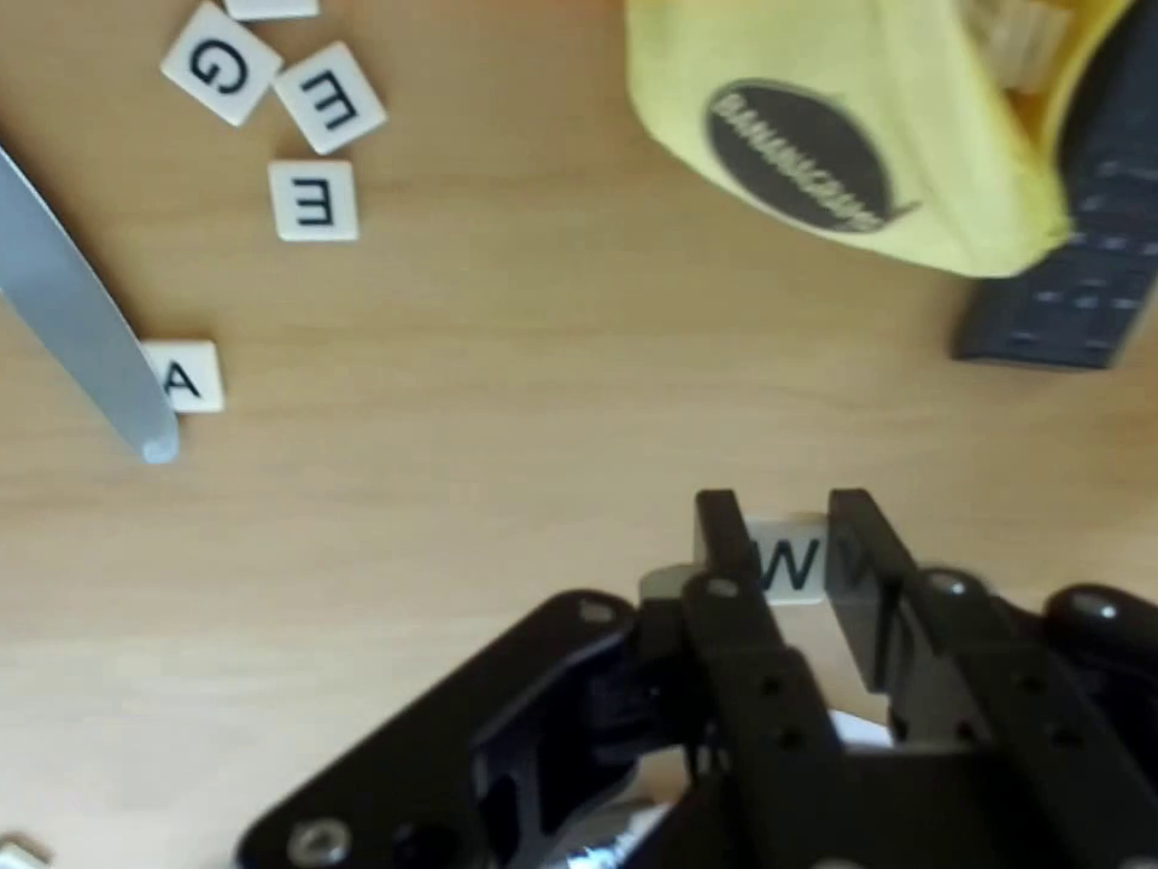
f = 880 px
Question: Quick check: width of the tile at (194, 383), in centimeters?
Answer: About 1.6 centimeters.

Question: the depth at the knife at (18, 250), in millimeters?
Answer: About 205 millimeters.

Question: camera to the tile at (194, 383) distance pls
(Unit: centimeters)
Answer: About 22.8 centimeters.

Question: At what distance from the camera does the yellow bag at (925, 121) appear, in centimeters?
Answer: About 18.5 centimeters.

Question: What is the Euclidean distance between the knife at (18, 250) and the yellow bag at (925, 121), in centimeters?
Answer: About 20.6 centimeters.

